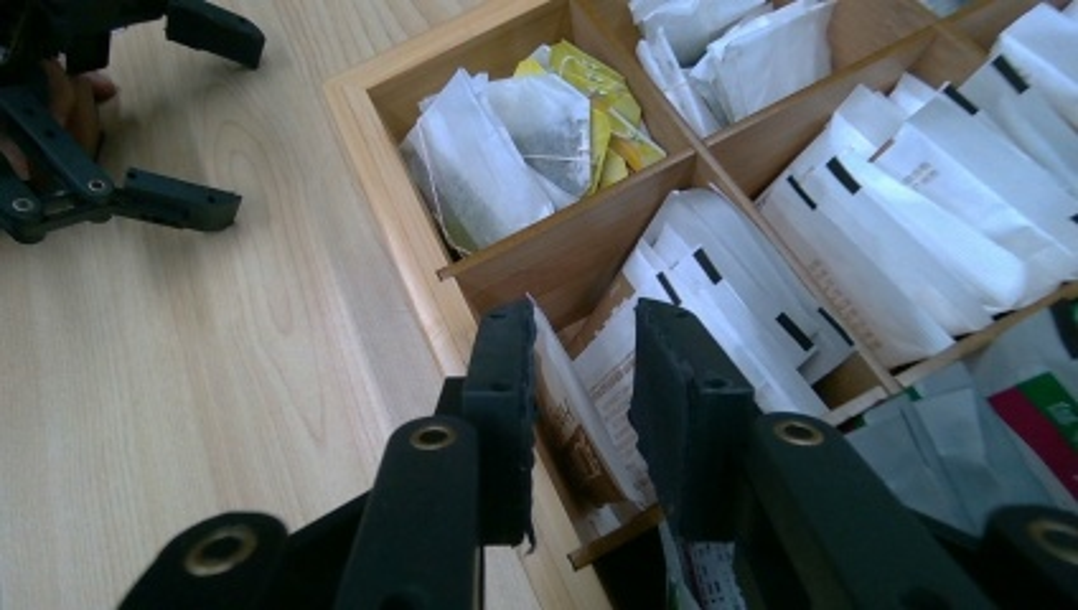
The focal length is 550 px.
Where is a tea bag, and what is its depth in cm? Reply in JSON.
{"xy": [540, 108], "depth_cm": 15.7}
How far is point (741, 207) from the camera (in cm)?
12.9
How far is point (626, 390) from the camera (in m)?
0.148
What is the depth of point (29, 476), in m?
0.214
